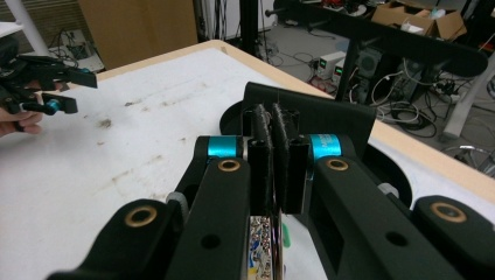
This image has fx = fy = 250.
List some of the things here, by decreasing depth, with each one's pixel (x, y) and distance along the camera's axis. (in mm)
brown cardboard box: [448, 27]; 1996 mm
brown cardboard box: [123, 32]; 1705 mm
white electronic box: [337, 70]; 1696 mm

